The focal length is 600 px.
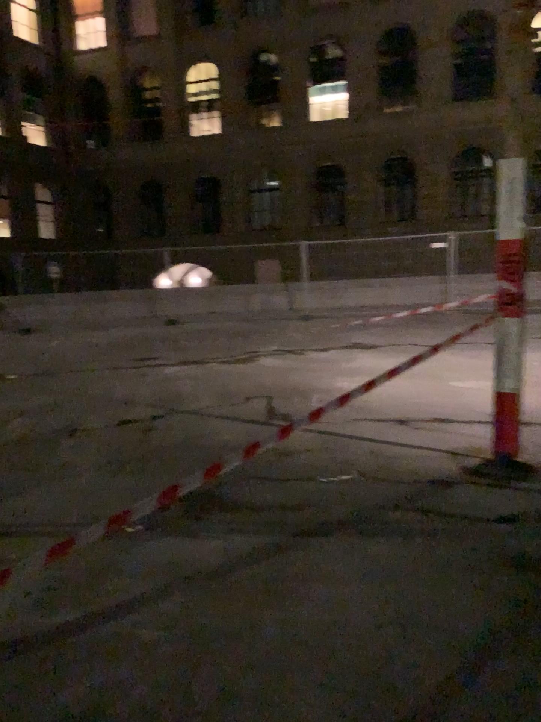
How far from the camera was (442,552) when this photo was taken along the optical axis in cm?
289

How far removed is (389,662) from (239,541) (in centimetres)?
120

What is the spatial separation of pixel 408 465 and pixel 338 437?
2.81 feet

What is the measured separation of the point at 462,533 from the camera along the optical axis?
3.08 m

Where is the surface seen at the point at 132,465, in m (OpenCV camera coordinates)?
(-1.04, 0.85, 4.55)

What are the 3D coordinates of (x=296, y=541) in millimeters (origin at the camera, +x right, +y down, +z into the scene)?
(138, 981, 3127)

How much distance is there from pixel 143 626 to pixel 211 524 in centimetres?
98

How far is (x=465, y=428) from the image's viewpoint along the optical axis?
4887mm

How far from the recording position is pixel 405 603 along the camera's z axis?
98.1 inches

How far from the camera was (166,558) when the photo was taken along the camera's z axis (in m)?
3.06

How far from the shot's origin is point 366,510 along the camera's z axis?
3453 mm

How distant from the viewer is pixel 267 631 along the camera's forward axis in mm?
2379

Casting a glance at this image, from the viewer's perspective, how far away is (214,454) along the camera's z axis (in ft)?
15.4

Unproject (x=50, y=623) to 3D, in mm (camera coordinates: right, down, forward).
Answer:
(-926, 1144, 2543)

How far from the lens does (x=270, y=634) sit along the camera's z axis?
2.36 m

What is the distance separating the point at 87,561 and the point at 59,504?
85 centimetres

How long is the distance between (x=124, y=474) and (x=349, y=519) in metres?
1.81
